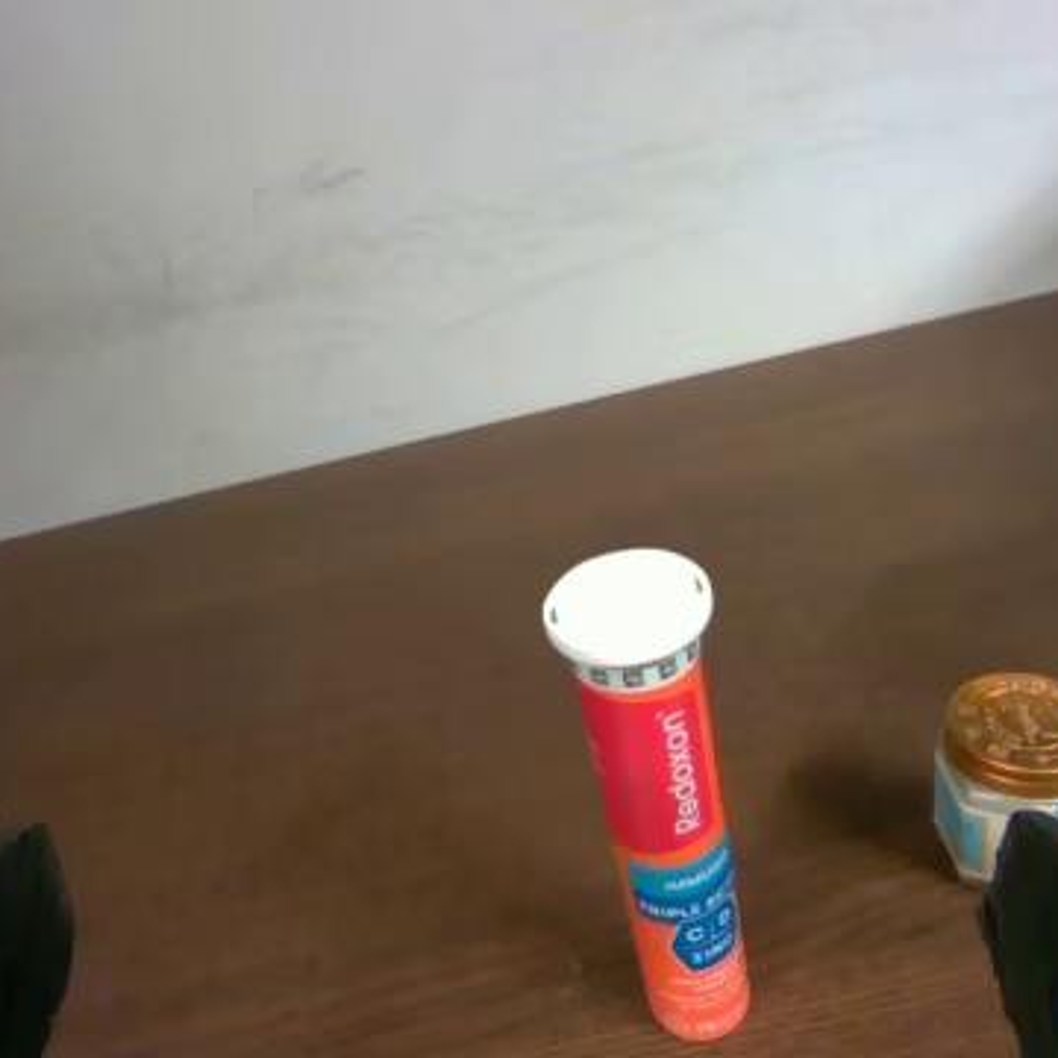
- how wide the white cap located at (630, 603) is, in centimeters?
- roughly 3.2 cm
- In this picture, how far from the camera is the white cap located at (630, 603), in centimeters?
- roughly 18.1 cm
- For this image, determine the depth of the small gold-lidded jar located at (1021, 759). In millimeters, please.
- roughly 239 mm
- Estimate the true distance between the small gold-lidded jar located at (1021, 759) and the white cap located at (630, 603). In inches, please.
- roughly 5.0 in
